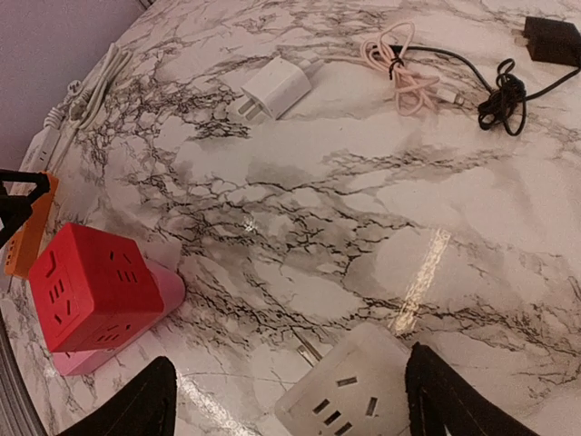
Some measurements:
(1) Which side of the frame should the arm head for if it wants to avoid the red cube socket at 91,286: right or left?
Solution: right
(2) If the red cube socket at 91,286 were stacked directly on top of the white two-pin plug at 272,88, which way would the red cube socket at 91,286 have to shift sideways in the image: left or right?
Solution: right
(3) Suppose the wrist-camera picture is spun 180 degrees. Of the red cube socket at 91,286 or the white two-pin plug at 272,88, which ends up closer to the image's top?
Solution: the red cube socket
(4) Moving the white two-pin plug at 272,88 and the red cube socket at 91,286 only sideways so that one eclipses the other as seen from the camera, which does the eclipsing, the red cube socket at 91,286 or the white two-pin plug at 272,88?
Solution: the red cube socket
